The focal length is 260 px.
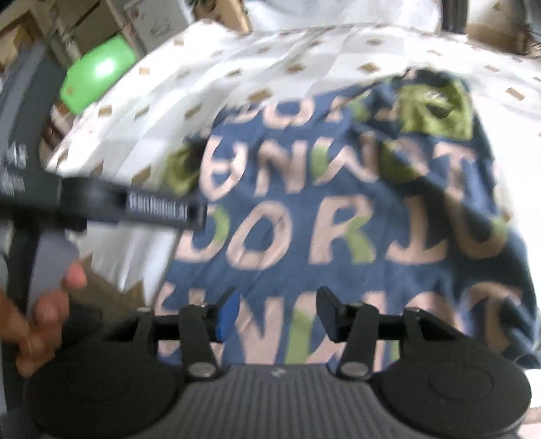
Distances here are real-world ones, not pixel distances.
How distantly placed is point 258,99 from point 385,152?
261mm

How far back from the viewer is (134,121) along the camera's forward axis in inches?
21.60

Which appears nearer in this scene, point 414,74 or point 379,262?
point 379,262

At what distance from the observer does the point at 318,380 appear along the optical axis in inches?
1.98

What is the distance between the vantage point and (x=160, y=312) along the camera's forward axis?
23.3 centimetres

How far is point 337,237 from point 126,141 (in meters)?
0.516

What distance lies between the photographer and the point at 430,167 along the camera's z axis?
23.4 centimetres

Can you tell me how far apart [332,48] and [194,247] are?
622 millimetres

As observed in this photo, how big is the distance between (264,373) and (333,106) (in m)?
0.345

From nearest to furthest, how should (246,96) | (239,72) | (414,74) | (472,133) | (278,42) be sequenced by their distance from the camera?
(472,133) → (414,74) → (246,96) → (239,72) → (278,42)

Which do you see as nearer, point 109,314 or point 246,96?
point 109,314

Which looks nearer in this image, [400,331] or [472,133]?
[400,331]

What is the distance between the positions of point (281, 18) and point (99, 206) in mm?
1781

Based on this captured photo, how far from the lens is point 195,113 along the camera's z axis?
495 mm

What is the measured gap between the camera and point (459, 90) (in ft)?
0.755

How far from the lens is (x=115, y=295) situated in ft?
0.886

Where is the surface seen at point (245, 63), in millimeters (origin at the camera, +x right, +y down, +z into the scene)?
(-73, -441, 631)

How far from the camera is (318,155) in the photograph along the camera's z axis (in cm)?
27.9

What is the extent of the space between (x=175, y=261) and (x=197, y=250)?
2.8 centimetres

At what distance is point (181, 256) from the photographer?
265 mm

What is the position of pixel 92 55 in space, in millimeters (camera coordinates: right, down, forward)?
(-561, -522, 538)

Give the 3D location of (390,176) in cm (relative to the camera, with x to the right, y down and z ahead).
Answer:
(12.2, -4.5, 24.2)

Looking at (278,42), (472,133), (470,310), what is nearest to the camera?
(470,310)
